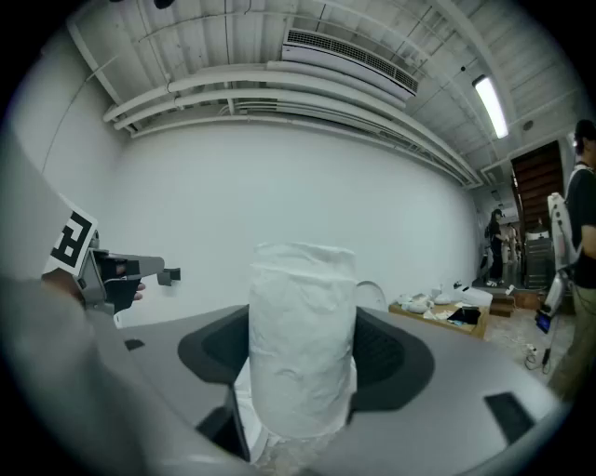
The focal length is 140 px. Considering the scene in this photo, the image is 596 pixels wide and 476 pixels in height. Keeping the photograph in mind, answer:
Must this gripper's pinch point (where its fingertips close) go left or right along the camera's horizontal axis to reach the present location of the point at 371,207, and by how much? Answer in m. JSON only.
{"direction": "right", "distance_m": 0.721}

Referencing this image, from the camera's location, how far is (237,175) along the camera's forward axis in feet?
3.625

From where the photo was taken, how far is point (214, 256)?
986mm

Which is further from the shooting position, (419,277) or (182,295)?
(419,277)

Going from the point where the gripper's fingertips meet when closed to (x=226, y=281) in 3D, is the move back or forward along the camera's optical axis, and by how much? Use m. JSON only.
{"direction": "forward", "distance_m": 0.872}

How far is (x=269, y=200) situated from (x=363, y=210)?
0.885 metres

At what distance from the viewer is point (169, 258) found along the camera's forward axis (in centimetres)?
89.4

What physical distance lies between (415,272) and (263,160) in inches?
79.75

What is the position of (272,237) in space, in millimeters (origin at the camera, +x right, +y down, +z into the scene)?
(-217, -4, 1094)

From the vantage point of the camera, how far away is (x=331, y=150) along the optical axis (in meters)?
1.316

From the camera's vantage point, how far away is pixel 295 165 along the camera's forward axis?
121.6 centimetres

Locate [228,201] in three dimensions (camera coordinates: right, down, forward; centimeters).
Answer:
(-58.6, -30.3, 106.3)

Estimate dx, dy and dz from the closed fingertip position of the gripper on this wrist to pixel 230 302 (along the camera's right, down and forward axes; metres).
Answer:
(-0.526, 0.445, 0.854)

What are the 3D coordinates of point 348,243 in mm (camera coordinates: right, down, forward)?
(434, 46, 1206)

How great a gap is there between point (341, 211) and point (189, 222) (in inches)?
51.57

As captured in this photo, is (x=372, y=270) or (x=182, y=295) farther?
(x=372, y=270)

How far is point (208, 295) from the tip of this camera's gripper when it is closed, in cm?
114.9

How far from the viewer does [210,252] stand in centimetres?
98.4

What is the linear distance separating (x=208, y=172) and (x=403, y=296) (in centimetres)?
223.7

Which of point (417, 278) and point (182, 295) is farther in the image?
point (417, 278)

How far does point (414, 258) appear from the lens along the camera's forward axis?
1349mm

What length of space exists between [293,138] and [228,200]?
0.902 meters

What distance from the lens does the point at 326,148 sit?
4.284 feet

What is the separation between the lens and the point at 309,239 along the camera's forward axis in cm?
114.4

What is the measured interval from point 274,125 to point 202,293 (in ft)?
5.602
